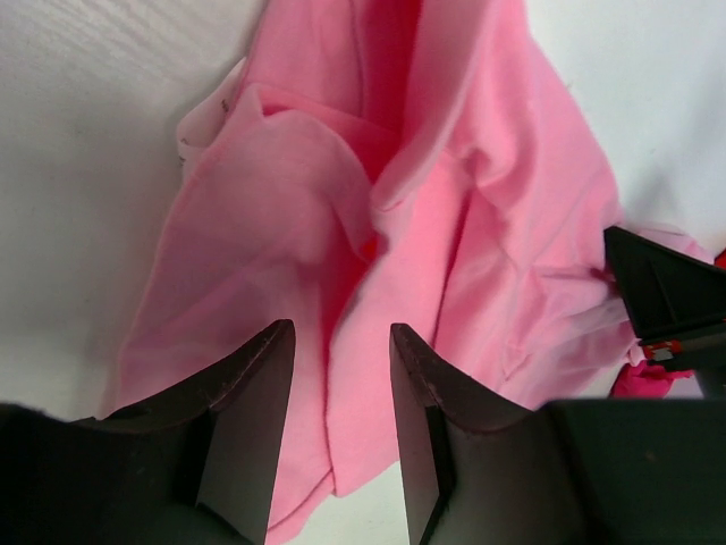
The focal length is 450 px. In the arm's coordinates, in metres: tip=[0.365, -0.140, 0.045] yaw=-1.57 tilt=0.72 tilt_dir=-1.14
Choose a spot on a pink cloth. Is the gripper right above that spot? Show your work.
Pink cloth: at (397, 165)
Spot straight below the gripper: (308, 300)
Gap right in the picture ≈ 0.018 m
Gap up in the picture ≈ 0.054 m
Picture right, in the arm's axes = (cos(yaw), sin(yaw)) = (cos(-1.57), sin(-1.57)) = (0.001, -1.000)
Picture up, in the arm's axes = (-sin(yaw), cos(yaw)) = (1.000, 0.001)
Move = gap right × picture right + gap up × picture up = 0.018 × (0.001, -1.000) + 0.054 × (1.000, 0.001) = (0.054, -0.018) m
Goal = tip + move = (0.365, -0.140) + (0.054, -0.018) = (0.419, -0.158) m
Length of the move = √(0.054² + (-0.018)²) = 0.057 m
Lined up (within 0.02 m)? 0.057 ≥ 0.02, so no
